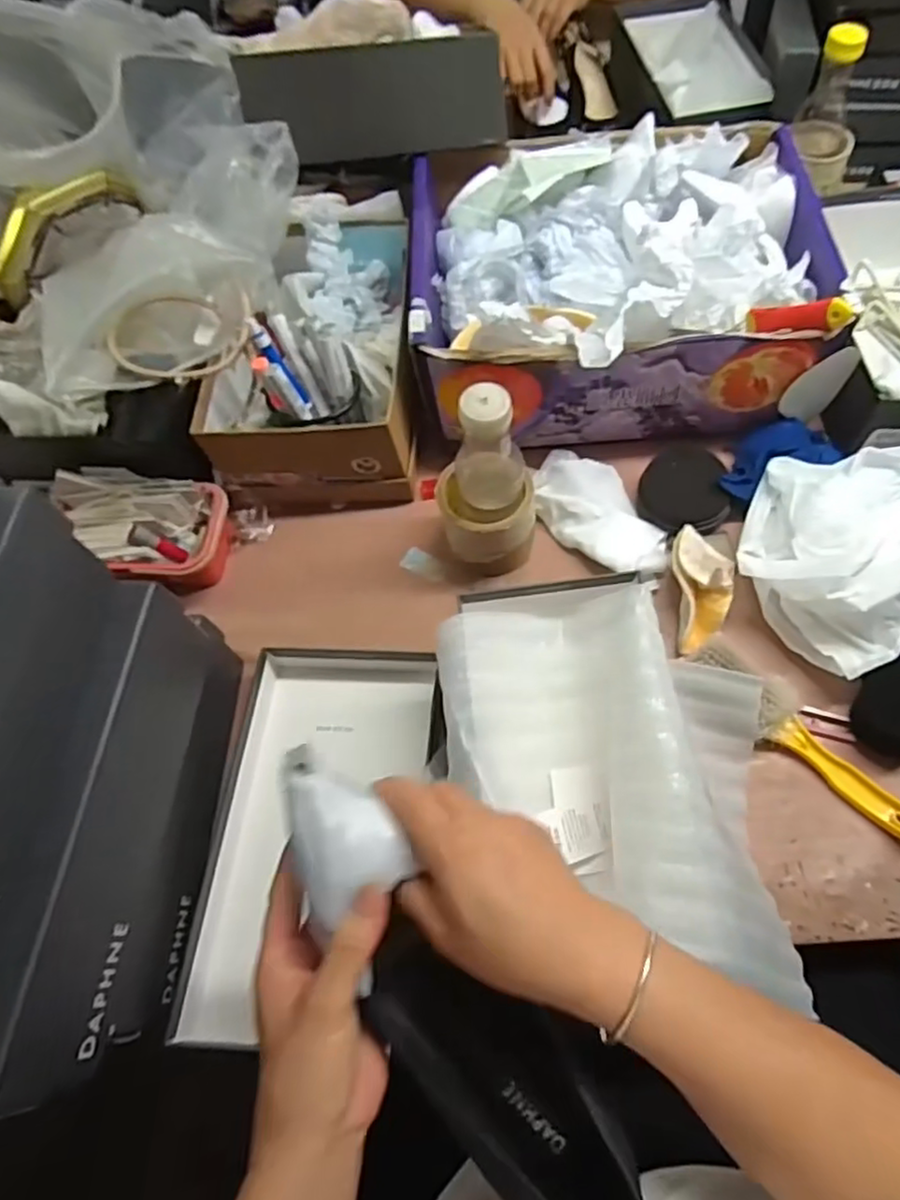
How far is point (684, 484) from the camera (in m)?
0.659
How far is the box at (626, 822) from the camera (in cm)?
52.0
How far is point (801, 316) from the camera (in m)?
0.590
